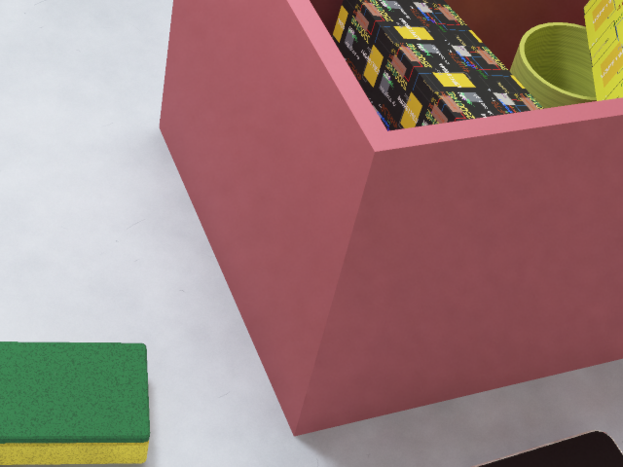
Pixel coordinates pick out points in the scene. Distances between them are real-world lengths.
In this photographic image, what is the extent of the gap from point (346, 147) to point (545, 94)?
26.6cm

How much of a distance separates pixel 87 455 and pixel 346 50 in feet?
1.00

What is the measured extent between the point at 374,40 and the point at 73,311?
0.24m

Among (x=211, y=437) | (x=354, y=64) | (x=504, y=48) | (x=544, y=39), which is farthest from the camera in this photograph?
(x=504, y=48)

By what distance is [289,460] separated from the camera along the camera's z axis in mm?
689

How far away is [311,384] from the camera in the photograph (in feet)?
2.19

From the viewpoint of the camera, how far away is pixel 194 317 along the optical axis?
0.75m

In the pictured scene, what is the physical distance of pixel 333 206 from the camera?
0.60 m

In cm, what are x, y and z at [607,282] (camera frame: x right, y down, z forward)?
(16.7, 2.8, 70.5)

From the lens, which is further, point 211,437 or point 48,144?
point 48,144

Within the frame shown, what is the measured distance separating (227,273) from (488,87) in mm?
193

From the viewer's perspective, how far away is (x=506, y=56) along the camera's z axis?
3.014ft

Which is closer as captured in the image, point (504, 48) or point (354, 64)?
point (354, 64)

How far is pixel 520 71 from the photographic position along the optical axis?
2.654 ft

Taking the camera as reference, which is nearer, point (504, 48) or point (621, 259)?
point (621, 259)

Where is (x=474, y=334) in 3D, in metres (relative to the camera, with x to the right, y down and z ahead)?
(0.090, 0.056, 0.692)

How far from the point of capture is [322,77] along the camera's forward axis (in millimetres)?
583

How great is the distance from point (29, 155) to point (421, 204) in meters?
0.33

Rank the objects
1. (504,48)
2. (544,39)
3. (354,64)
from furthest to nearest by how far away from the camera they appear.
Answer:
(504,48) → (544,39) → (354,64)

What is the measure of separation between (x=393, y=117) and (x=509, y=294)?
0.449 ft

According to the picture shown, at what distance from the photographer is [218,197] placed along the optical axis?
758 millimetres

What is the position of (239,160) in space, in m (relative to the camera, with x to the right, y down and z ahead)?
(-0.041, -0.042, 0.710)

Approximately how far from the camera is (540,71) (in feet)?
2.85
